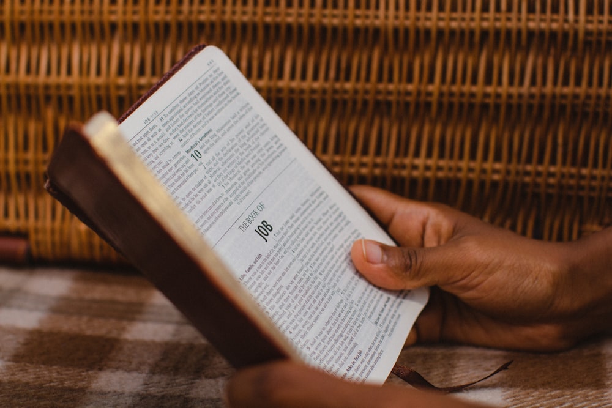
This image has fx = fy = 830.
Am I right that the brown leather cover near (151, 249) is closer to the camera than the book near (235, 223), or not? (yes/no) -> yes
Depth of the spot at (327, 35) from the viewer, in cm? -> Maybe 60.3 cm.
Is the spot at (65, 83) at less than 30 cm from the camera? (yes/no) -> no
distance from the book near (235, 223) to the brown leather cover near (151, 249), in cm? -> They're about 10.7 cm apart.
